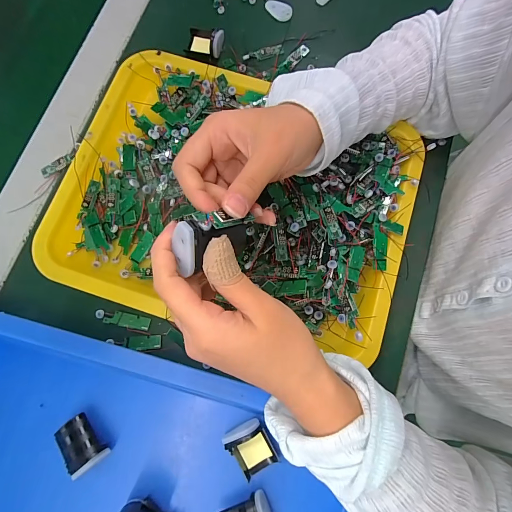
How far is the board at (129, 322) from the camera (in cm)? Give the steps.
Endpoints: (104, 315), (150, 326)
True size ~ 4.5 cm
Apparent size = sqrt((150 - 104)**2 + (326 - 315)**2) = 47 px
Focal length ~ 310 px
Depth = focal length * true size / apparent size = 310 * 4.5 / 47 = 29.7 cm
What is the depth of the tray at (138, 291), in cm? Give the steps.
Endpoints: (64, 173), (399, 273)
True size ~ 34.1 cm
Apparent size = sqrt((399 - 64)**2 + (273 - 173)**2) = 350 px
Depth = focal length * true size / apparent size = 310 * 34.1 / 350 = 30.2 cm
